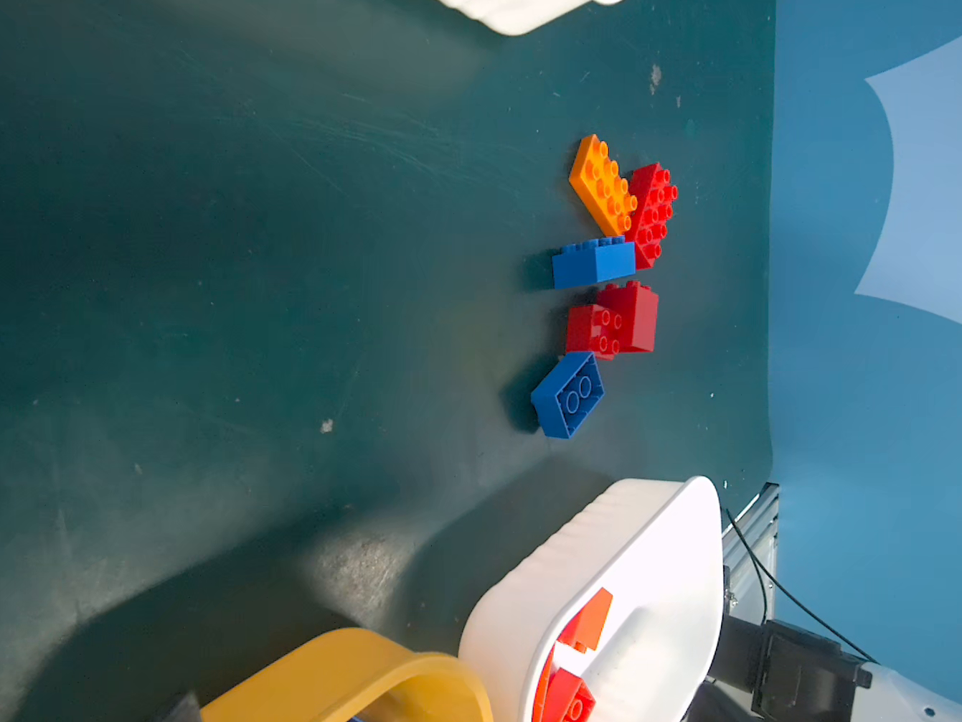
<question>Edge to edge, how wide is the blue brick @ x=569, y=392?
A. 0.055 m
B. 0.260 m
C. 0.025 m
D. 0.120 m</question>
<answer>A. 0.055 m</answer>
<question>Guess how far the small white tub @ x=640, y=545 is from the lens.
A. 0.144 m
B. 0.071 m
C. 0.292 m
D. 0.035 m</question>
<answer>C. 0.292 m</answer>
